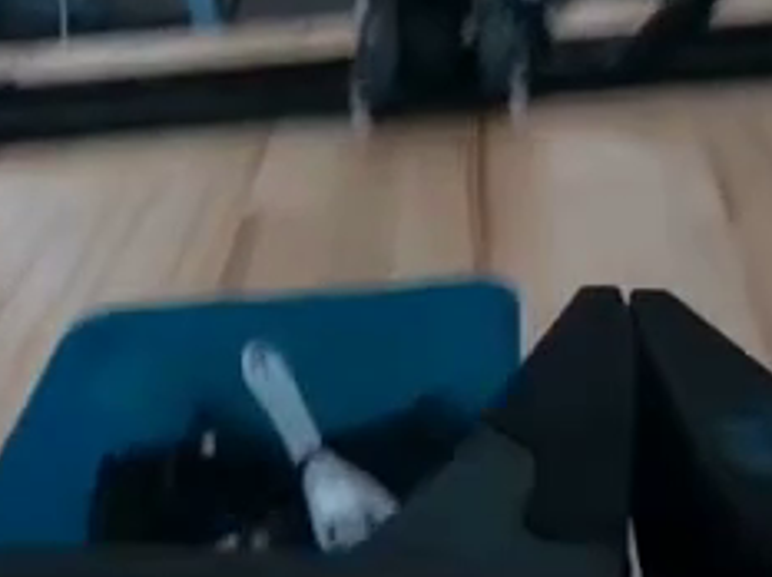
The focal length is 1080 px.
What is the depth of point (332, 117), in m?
0.762
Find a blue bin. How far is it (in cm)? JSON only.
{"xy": [389, 349], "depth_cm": 43.6}
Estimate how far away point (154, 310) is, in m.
0.444
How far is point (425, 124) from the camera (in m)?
0.741
